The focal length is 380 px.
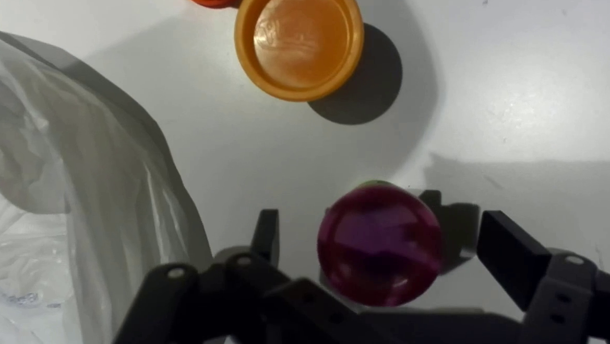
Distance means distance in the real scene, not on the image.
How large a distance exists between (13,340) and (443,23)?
1.097ft

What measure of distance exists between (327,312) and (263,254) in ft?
0.140

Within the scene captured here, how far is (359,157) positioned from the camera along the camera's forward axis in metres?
0.210

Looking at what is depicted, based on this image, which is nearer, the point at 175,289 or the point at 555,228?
the point at 175,289

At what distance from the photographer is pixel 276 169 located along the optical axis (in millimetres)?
220

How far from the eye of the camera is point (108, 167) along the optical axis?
0.651ft

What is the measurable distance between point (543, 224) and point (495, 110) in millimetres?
65

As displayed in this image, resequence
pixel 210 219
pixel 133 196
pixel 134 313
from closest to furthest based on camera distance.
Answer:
pixel 134 313
pixel 133 196
pixel 210 219

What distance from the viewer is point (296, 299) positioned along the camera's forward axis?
0.091m

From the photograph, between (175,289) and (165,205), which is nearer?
(175,289)

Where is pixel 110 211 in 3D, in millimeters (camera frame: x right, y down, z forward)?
(-97, 20, 193)

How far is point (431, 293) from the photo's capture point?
0.709 feet

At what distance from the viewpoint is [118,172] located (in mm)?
204

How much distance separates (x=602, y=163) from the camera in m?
0.189

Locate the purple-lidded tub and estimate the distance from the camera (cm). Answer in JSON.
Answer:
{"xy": [379, 247], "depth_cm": 16.2}

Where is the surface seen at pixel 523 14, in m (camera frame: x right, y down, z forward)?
(0.106, -0.076, 0.184)

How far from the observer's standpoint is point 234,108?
0.218m

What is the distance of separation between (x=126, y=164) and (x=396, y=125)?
0.487ft
